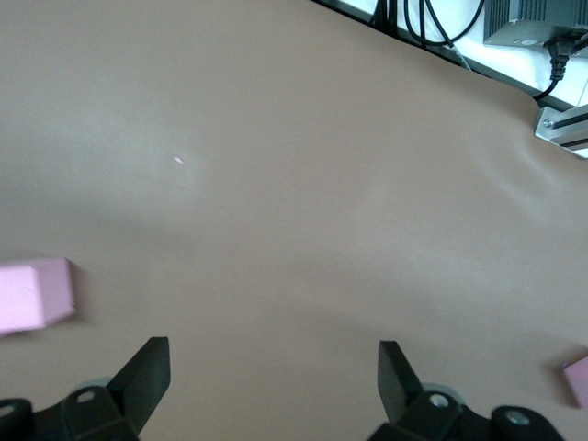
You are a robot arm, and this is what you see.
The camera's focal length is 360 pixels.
<question>In the left-right direction, how far is the pinkish-red block at <35, 287> from the fingers?</question>
<answer>left 0.258 m</answer>
<question>Would the gripper still be short of the pinkish-red block at <35, 287> after advancing 0.4 m in the direction it points? Return a boolean.</question>
<answer>false</answer>
